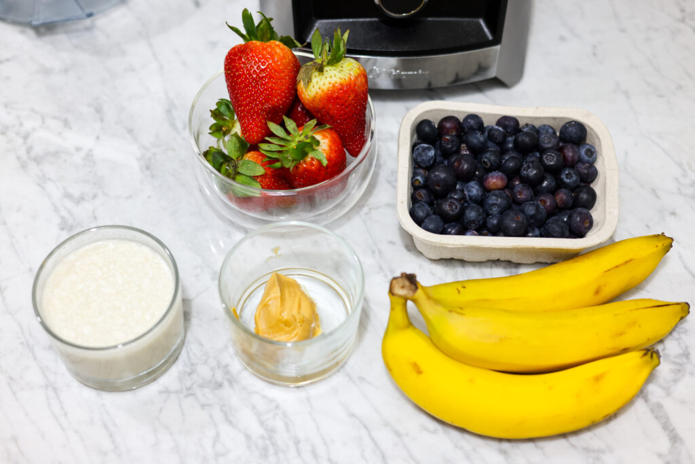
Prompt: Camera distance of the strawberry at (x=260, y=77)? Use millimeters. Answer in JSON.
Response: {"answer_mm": 674}

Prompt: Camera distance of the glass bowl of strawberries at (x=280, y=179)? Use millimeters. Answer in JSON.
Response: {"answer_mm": 696}

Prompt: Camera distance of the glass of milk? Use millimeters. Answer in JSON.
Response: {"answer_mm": 632}

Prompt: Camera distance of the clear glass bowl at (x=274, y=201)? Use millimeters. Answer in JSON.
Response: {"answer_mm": 688}

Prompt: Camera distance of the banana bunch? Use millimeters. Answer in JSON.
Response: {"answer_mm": 620}

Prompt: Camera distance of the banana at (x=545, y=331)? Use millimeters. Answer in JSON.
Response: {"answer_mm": 622}

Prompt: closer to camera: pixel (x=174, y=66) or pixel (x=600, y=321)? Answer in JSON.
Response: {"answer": "pixel (x=600, y=321)"}

